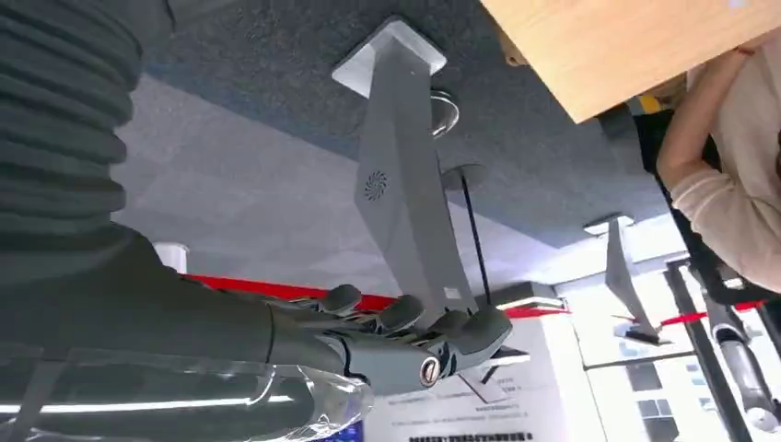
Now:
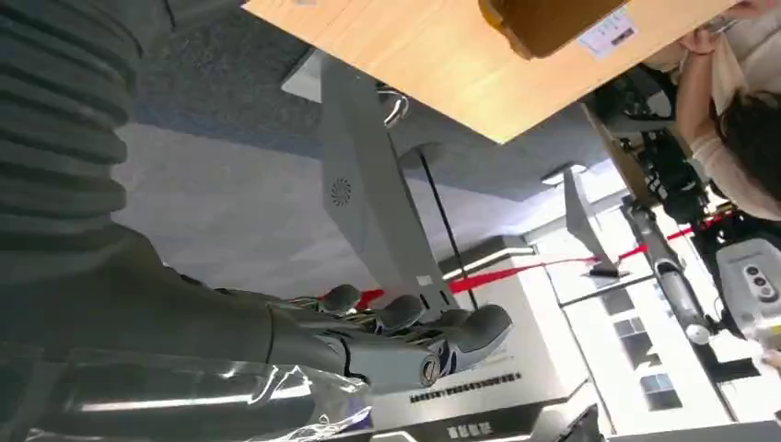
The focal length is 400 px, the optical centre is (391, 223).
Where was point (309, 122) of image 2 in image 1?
[354, 119]
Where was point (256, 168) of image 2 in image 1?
[292, 160]
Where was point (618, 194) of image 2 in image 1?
[663, 258]
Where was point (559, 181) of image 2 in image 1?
[603, 231]
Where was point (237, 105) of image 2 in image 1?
[284, 88]
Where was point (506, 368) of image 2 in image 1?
[516, 426]
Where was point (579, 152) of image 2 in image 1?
[629, 203]
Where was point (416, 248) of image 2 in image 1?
[448, 259]
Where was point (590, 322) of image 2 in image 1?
[614, 393]
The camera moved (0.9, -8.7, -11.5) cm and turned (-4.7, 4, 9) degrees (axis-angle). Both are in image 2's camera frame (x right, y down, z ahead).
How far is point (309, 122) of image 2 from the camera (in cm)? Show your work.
In image 1: (354, 119)
Lens distortion: small
Without the rotation = (354, 119) rotated by (4.7, -4, -9) degrees = (305, 92)
Shift in y = 92 - 122 = -30 px
Pixels from centre = 92 - 223 = -131 px
Depth = (focal length * move down - pixels from centre * move ahead) / shift = (400 * (-8.7) - (-131) * (-11.5)) / (-30) = (-3480 - 1506.5) / (-30) = -4986.5 / (-30) = 166.2 cm
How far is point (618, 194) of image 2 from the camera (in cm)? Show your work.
In image 1: (663, 258)
Lens distortion: small
Without the rotation = (663, 258) rotated by (4.7, -4, -9) degrees = (624, 185)
Shift in y = 185 - 194 = -9 px, too small to triangulate
Depth by eye: about 497.3 cm
